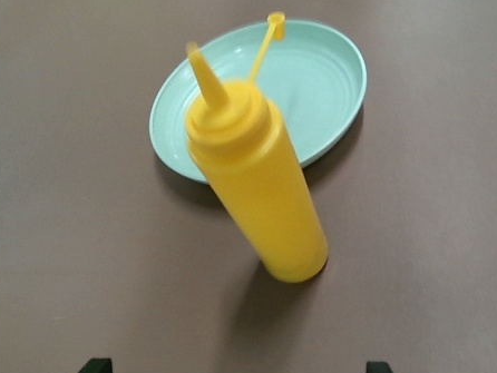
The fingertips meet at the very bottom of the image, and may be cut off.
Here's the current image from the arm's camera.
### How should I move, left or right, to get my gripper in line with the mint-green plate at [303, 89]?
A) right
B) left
A

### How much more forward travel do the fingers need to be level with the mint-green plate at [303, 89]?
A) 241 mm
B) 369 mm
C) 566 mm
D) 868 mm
A

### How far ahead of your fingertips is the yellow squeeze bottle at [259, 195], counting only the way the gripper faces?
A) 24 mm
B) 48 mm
B

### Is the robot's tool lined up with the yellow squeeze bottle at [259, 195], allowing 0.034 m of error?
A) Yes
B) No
B

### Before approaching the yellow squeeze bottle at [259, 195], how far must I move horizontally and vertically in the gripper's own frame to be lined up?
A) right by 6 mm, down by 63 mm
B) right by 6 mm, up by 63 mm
B

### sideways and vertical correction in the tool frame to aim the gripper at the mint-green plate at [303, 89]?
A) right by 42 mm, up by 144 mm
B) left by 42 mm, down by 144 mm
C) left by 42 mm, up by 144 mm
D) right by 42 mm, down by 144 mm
A

